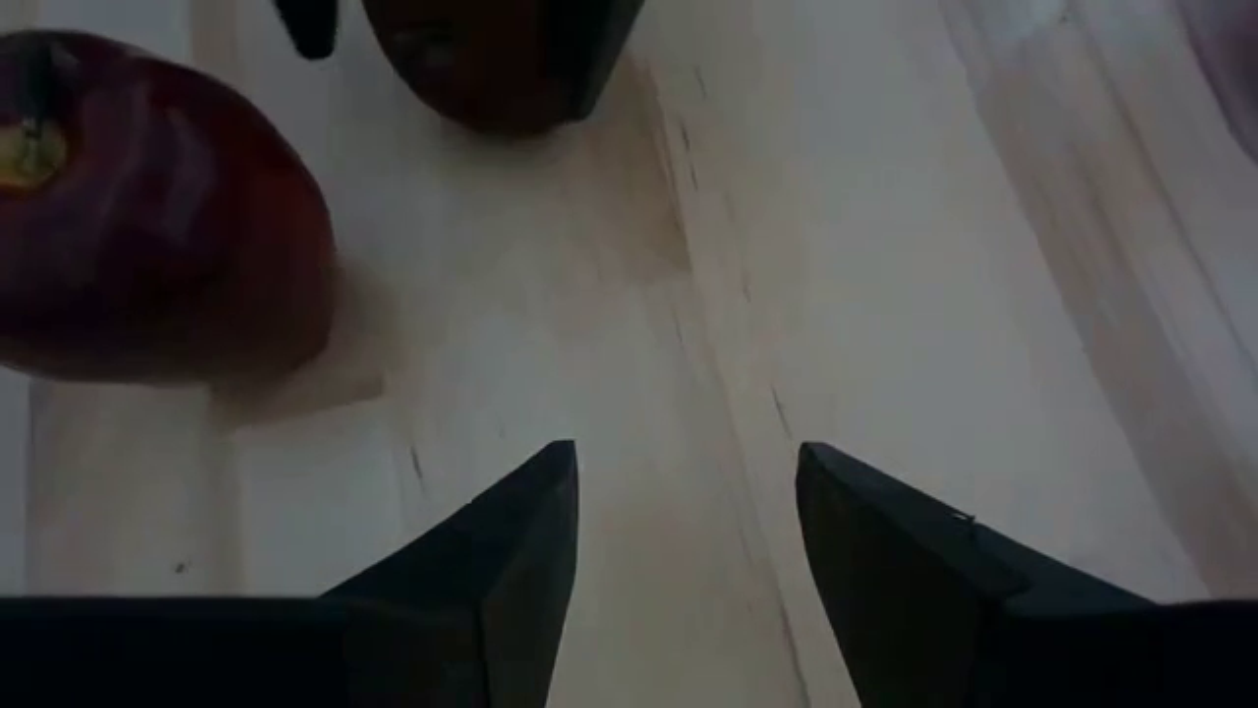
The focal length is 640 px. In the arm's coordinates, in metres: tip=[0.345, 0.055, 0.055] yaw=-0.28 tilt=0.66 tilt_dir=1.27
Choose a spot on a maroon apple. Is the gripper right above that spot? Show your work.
Maroon apple: at (168, 254)
Spot straight below the gripper: (671, 500)
Error right in the picture: about -0.095 m
Error up in the picture: about 0.037 m
Picture right, in the arm's axes = (cos(yaw), sin(yaw)) = (cos(-0.28), sin(-0.28)) = (0.961, -0.276)
Picture up, in the arm's axes = (-sin(yaw), cos(yaw)) = (0.276, 0.961)
Move = error right * picture right + error up * picture up = -0.095 * (0.961, -0.276) + 0.037 * (0.276, 0.961) = (-0.081, 0.062) m
Target = tip + move = (0.345, 0.055) + (-0.081, 0.062) = (0.264, 0.117) m
Distance to move = sqrt((-0.081)^2 + 0.062^2) = 0.102 m
Lined up (within 0.02 m)? 0.102 >= 0.02, so no
